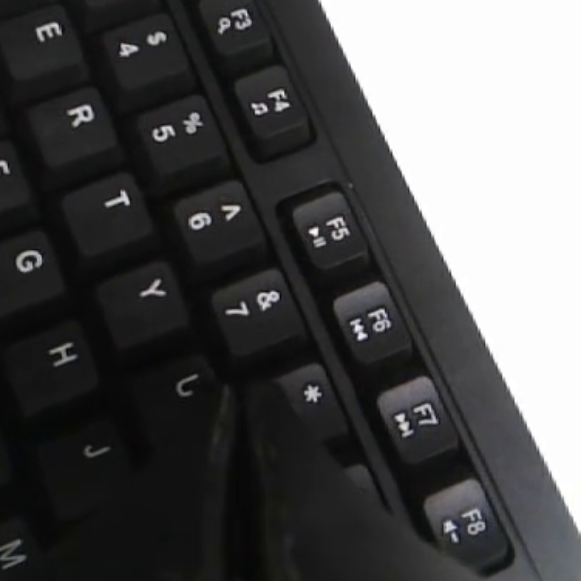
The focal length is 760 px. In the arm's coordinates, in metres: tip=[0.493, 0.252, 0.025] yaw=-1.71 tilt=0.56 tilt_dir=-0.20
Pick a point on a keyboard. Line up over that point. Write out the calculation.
Keyboard: at (50, 193)
Spot straight below the gripper: (233, 472)
Error right in the picture ≈ -0.036 m
Error up in the picture ≈ 0.051 m
Picture right, in the arm's axes = (cos(yaw), sin(yaw)) = (cos(-1.71), sin(-1.71)) = (-0.139, -0.990)
Picture up, in the arm's axes = (-sin(yaw), cos(yaw)) = (0.990, -0.139)
Move = error right × picture right + error up × picture up = -0.036 × (-0.139, -0.990) + 0.051 × (0.990, -0.139) = (0.055, 0.029) m
New position = tip + move = (0.493, 0.252) + (0.055, 0.029) = (0.548, 0.281) m
Length of the move = √(0.055² + 0.029²) = 0.062 m
Lined up to begin with (within 0.02 m)? 0.062 ≥ 0.02, so no
